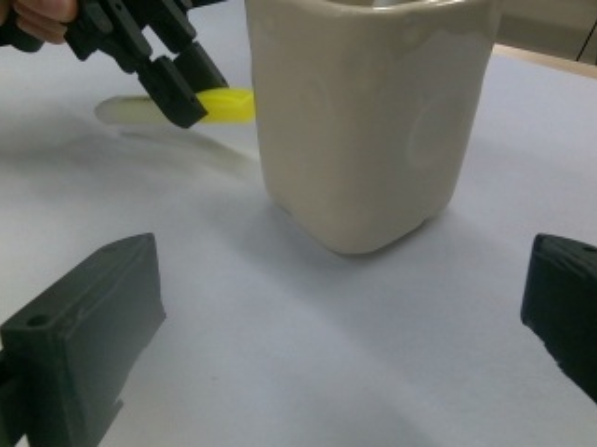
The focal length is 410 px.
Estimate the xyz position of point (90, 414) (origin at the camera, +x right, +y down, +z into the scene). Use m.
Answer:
(-0.033, 0.031, 0.065)

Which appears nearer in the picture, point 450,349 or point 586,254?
point 586,254

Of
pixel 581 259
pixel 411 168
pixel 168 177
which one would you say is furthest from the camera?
pixel 168 177

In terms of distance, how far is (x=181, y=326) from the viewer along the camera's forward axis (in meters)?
0.165

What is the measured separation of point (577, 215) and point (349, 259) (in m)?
0.125

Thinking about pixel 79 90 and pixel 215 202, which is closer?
pixel 215 202

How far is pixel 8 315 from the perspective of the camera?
0.562ft

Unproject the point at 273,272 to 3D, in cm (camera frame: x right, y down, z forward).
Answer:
(-1.1, 2.3, 18.5)

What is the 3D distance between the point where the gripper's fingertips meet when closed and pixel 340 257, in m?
0.080

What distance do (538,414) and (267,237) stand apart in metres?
0.131

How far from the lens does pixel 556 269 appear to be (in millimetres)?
73

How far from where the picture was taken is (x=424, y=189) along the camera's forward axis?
0.176 meters

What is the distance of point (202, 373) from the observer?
14.9 cm

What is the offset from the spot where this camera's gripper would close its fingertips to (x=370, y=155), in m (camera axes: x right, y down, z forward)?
(0.016, -0.031, 0.035)

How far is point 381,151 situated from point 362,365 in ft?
0.259

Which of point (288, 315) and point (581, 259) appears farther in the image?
point (288, 315)

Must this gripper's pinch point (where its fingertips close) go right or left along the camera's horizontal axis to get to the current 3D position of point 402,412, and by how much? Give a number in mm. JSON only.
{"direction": "right", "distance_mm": 24}

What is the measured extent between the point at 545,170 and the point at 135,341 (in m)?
0.247

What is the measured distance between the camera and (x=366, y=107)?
13.5cm

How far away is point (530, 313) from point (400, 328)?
0.084 metres

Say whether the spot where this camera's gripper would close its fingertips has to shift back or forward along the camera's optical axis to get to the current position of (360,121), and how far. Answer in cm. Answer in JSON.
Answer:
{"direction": "forward", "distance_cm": 2.6}

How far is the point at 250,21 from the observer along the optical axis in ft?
0.523

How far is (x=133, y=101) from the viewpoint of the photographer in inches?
10.92

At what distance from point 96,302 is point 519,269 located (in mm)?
176

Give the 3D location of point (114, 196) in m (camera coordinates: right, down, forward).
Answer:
(-0.107, -0.016, 0.236)

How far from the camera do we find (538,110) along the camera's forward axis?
299 millimetres

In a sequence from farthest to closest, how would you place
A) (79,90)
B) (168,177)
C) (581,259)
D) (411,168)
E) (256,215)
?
1. (79,90)
2. (168,177)
3. (256,215)
4. (411,168)
5. (581,259)
